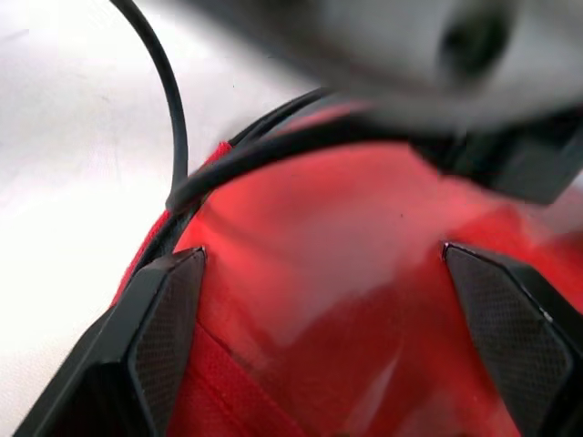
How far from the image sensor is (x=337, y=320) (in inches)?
3.82

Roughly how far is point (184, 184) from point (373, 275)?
6.1 cm

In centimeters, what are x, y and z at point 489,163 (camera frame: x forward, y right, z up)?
(8.1, 4.6, 1.2)

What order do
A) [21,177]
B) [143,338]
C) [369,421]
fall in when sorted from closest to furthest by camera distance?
1. [143,338]
2. [369,421]
3. [21,177]

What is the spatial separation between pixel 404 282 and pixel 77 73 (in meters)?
0.161

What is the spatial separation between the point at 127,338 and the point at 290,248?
4.9 cm

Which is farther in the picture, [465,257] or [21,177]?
[21,177]

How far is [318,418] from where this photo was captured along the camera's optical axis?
0.287 feet

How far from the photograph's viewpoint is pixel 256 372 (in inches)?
3.40

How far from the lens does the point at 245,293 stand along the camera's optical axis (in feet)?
0.312

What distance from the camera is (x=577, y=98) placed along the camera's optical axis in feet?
0.221

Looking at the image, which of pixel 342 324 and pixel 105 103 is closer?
pixel 342 324

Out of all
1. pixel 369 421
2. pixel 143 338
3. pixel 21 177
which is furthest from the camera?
pixel 21 177

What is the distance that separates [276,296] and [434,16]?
0.071 meters

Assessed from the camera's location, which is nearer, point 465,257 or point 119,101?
point 465,257

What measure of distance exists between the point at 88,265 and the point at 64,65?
4.07 inches

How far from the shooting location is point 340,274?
101 millimetres

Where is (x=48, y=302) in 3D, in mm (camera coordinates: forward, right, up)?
(108, -72, -26)

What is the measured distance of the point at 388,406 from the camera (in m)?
0.087

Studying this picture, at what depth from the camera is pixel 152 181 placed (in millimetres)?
131

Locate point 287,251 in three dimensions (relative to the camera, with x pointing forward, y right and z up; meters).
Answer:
(0.099, 0.000, -0.009)

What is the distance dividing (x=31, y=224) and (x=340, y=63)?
0.372ft

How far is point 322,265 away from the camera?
100 mm
